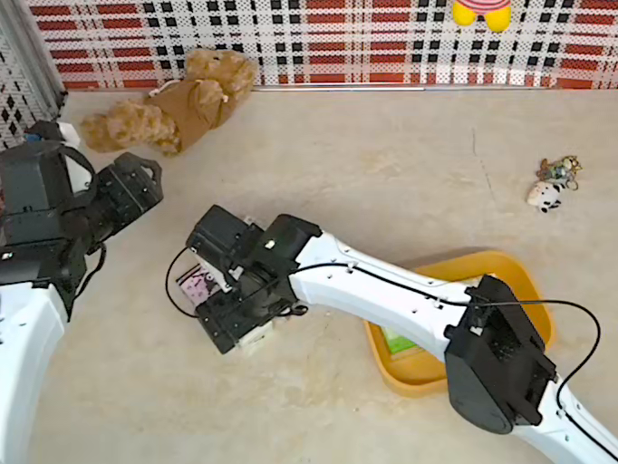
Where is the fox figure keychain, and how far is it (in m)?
(568, 169), 1.102 m
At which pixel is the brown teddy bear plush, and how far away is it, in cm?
(169, 117), 107.4 cm
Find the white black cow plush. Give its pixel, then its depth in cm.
(546, 197), 106.4 cm
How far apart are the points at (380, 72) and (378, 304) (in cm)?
72.4
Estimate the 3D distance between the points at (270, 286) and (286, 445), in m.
0.28
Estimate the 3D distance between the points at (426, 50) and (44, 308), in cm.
87.6
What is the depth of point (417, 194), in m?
1.09
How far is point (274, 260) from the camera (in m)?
0.68
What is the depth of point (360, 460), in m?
0.84
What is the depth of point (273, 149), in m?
1.15
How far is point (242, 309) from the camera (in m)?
0.81
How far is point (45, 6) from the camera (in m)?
1.14
